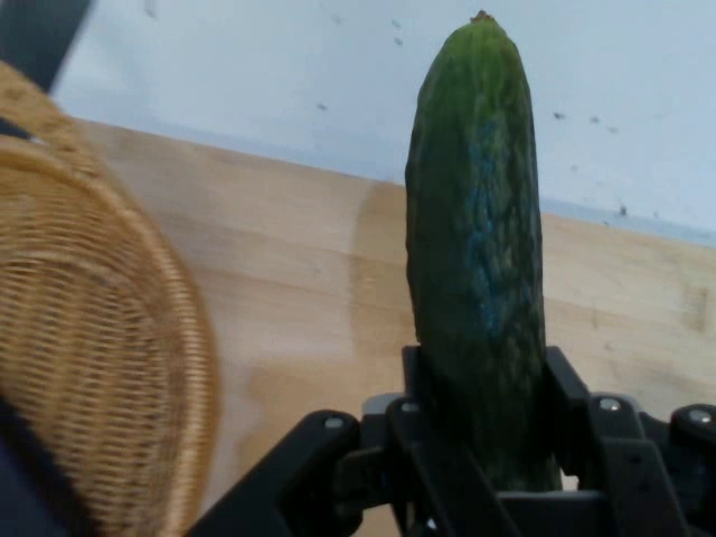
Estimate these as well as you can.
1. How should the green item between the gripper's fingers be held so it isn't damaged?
Firmly but gently, without crushing it
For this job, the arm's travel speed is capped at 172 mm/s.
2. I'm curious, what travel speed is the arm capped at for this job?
The arm's travel speed is capped at 172 mm/s.
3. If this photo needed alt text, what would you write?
A black gripper holds a dark green cucumber upright above a wooden surface, with a wicker basket at the left.
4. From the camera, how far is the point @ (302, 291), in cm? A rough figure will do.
~38cm.
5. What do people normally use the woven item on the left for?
Holding or carrying things
